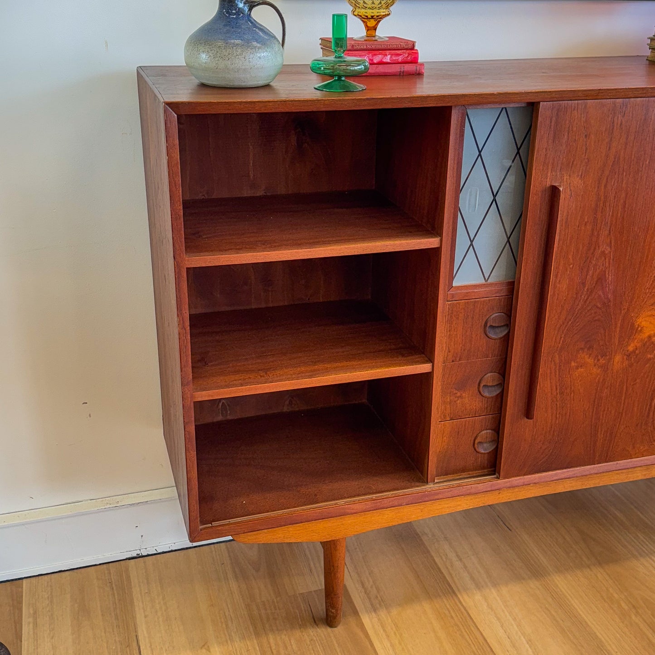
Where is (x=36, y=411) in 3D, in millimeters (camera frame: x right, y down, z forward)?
(-547, 157, 1400)

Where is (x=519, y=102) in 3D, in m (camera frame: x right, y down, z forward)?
(0.27, -0.31, 1.04)

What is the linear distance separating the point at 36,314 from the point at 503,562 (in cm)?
102

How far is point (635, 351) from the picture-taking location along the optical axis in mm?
1239

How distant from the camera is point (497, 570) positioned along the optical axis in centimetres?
149

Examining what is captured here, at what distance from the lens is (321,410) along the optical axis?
4.96ft

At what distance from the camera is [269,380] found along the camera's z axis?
3.63ft

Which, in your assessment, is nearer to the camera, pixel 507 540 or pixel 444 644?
pixel 444 644

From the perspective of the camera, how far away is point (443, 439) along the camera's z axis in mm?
1244

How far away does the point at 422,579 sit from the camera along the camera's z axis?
1.46 meters

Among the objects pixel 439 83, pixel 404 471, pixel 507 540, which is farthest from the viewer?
pixel 507 540

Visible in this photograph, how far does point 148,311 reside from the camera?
140 cm

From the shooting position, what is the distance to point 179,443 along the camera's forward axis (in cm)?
117

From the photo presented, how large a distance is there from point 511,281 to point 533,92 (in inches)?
11.4

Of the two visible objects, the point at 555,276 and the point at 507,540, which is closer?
the point at 555,276

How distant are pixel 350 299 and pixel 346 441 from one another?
27 cm

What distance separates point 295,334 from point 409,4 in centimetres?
63

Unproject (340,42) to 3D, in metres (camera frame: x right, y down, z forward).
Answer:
(0.02, -0.40, 1.05)

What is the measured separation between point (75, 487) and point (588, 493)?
1131 mm

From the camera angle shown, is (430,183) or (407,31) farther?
(407,31)

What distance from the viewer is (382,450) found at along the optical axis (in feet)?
4.45

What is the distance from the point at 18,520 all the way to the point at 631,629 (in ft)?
3.82

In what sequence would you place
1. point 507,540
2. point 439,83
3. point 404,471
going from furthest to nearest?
point 507,540, point 404,471, point 439,83
